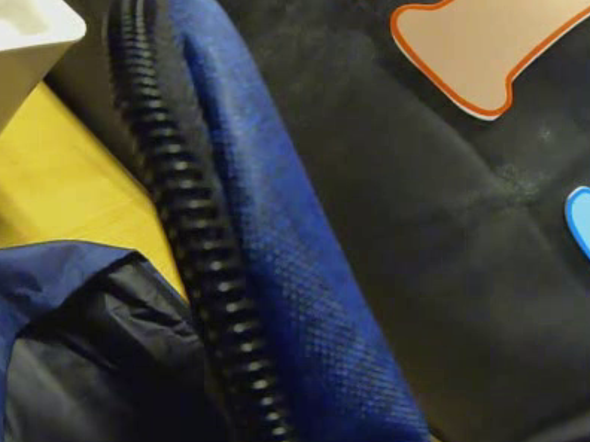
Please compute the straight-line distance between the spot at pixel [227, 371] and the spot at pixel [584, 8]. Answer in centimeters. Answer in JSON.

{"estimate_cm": 49.4}

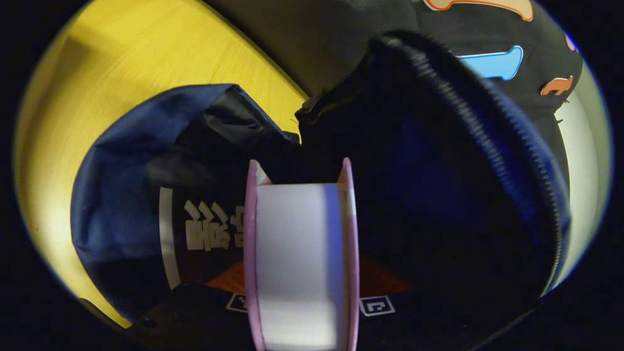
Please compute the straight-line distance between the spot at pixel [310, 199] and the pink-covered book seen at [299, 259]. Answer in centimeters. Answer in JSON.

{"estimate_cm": 2.4}

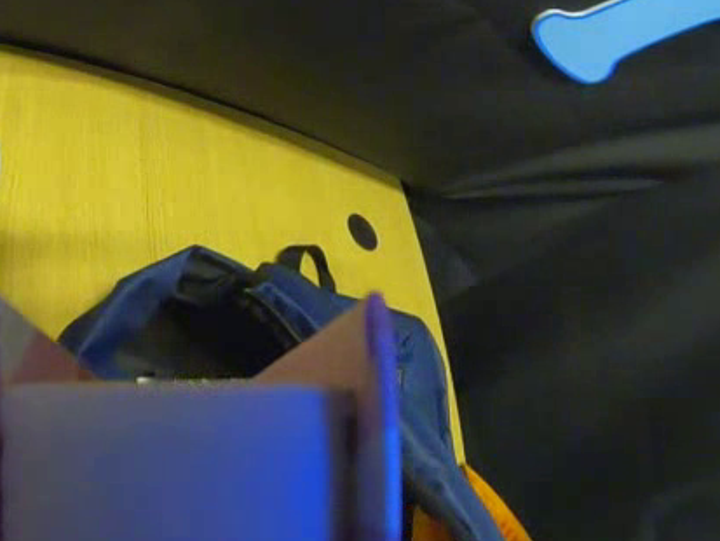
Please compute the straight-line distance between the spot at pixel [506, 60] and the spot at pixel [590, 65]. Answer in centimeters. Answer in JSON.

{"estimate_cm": 9.4}

